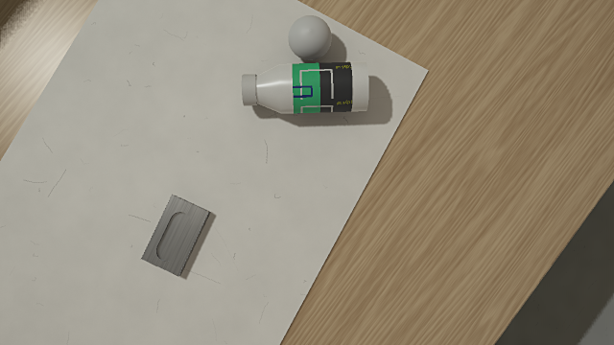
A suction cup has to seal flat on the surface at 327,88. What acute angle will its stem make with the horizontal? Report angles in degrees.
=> 74
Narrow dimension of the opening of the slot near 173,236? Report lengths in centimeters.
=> 2
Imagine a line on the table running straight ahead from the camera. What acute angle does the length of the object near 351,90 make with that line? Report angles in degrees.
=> 84
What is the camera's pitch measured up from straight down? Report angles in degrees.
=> 5
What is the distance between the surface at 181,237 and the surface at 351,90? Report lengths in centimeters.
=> 22
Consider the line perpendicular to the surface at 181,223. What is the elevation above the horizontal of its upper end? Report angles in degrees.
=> 90
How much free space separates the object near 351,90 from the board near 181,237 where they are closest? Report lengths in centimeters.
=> 11
